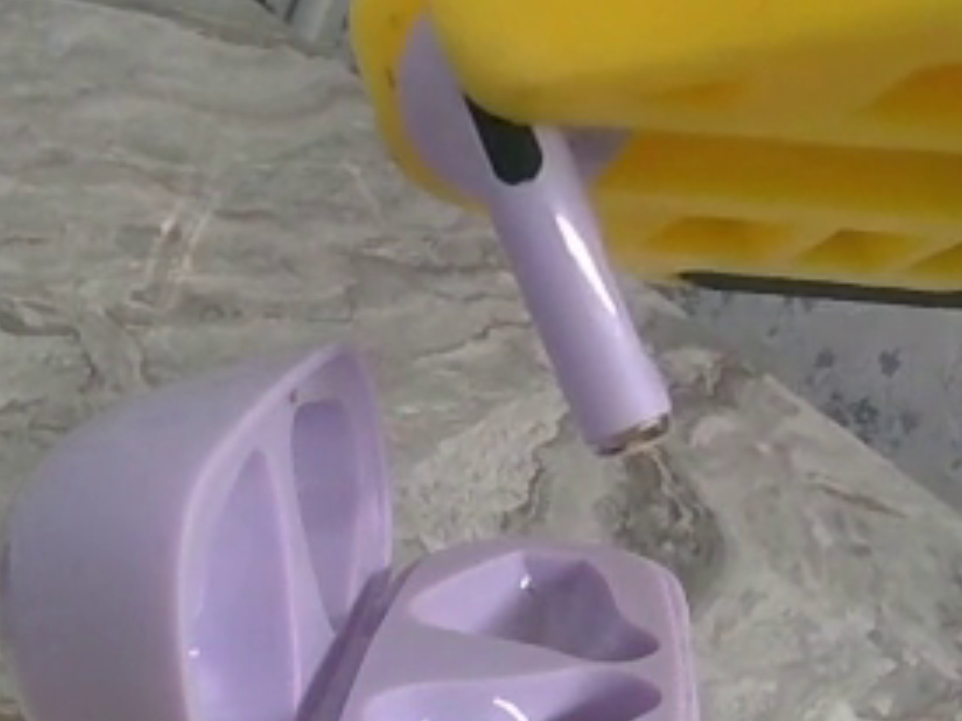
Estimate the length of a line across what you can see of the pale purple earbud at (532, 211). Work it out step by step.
Physical size: about 2.9 cm
Opposite edges: (422, 22), (662, 433)
Size in pixels = sqrt((662 - 422)^2 + (433 - 22)^2) = 476 px
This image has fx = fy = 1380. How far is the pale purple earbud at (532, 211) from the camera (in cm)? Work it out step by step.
Distance = focal length * physical size / size in pixels = 1380 * 2.9 / 476 = 8.4 cm
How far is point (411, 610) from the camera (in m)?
0.089
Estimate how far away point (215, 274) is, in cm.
50.3
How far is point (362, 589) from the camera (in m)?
0.094
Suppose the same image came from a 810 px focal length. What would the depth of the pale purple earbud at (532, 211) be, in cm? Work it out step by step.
Distance = focal length * physical size / size in pixels = 810 * 2.9 / 476 = 4.9 cm
